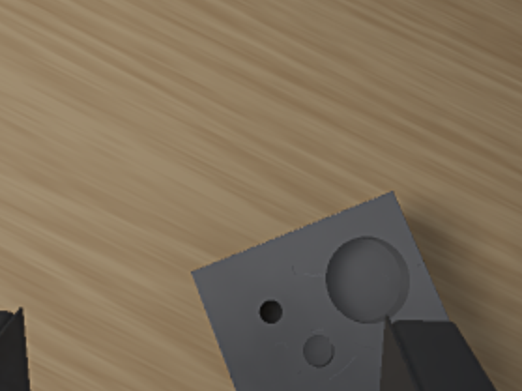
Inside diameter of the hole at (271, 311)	8 mm
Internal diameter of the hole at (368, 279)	30 mm
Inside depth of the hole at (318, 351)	3 mm
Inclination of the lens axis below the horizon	81°
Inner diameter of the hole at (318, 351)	11 mm
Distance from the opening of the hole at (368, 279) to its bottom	9 mm
